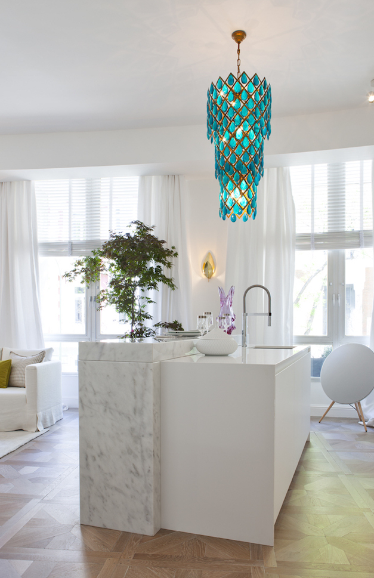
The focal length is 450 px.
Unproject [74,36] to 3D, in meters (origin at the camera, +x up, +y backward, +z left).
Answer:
(1.73, -3.11, 0.77)

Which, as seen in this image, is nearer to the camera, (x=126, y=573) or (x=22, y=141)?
(x=126, y=573)

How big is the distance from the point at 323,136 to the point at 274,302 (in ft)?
5.74

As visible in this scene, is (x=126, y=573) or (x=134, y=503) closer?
(x=126, y=573)

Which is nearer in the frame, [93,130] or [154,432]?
[154,432]

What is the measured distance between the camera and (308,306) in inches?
203

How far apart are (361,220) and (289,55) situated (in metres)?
2.25

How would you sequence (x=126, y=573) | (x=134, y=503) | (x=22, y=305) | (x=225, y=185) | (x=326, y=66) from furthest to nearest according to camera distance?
(x=22, y=305), (x=326, y=66), (x=225, y=185), (x=134, y=503), (x=126, y=573)

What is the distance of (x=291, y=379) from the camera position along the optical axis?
8.87 feet

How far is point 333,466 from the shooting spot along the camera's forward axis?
325 centimetres

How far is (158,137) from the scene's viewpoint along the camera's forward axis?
4716 millimetres

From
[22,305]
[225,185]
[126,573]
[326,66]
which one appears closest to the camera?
[126,573]

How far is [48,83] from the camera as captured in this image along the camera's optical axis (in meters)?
3.79

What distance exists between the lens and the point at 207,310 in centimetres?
537

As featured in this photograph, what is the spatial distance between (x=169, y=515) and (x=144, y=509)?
5.4 inches

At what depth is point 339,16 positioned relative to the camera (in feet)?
9.44

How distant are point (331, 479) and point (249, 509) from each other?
114 cm

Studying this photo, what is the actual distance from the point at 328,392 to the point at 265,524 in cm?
258

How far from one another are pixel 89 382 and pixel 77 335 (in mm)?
3433

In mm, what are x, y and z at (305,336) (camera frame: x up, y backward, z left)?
(-544, -5148, -1345)

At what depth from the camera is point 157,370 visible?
88.9 inches

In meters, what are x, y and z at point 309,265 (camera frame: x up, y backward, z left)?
(0.27, -5.19, -1.40)

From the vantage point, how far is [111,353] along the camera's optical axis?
2283mm
